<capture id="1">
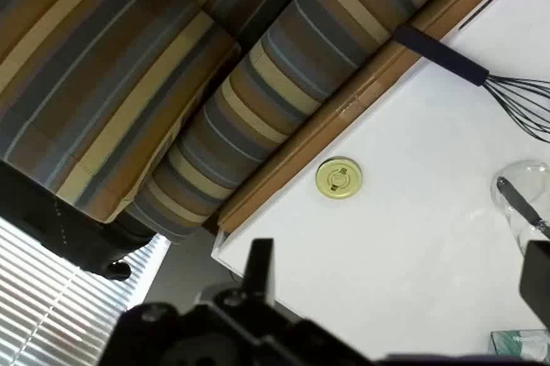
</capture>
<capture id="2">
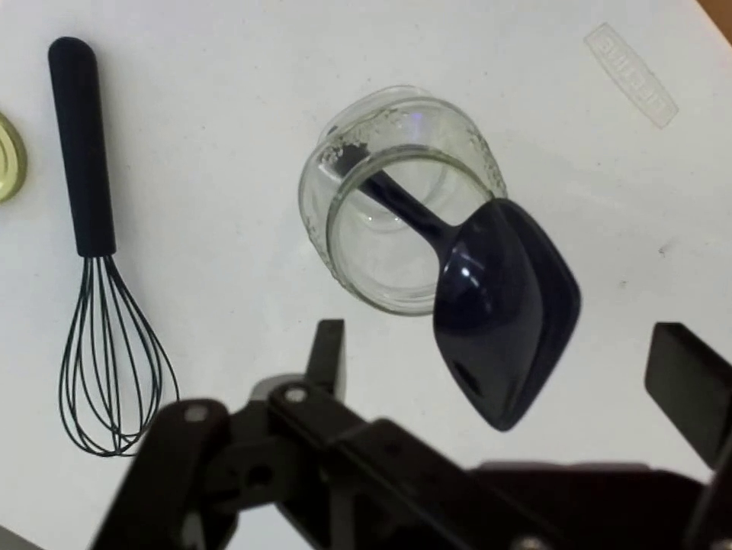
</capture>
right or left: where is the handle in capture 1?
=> right
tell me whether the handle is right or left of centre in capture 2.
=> left
